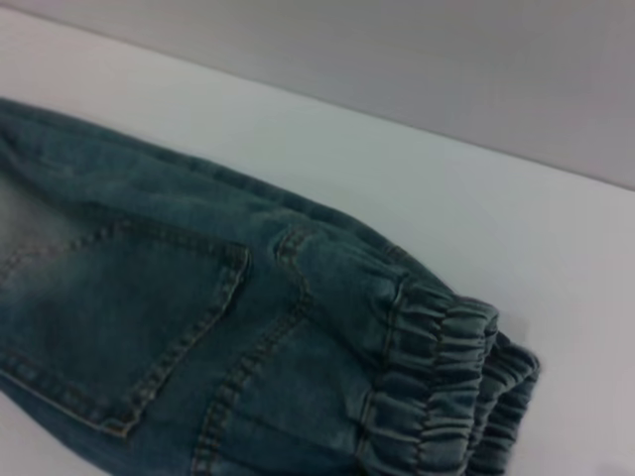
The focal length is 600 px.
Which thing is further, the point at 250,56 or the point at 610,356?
the point at 250,56

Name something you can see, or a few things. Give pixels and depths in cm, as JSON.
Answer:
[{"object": "waist", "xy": [446, 388], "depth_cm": 25.7}]

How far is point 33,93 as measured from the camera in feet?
1.572

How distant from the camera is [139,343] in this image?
31.8 cm

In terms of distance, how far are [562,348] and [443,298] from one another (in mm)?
76

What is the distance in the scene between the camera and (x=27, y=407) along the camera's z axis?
32.3 centimetres

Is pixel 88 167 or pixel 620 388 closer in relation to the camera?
pixel 620 388

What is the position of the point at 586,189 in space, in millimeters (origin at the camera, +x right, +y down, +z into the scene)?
(151, -29, 350)

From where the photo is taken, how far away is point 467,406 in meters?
0.252

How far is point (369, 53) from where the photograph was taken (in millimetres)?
358

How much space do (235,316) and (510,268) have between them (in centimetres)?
15.2

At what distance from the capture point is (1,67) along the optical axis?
0.503 m

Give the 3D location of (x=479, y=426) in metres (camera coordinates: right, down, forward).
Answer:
(0.072, 0.087, 0.282)

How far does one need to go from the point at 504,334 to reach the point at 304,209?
0.136m

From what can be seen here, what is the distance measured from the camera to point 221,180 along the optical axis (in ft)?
1.284

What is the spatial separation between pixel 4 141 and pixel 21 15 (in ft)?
0.550

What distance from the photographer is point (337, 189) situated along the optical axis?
0.379 m
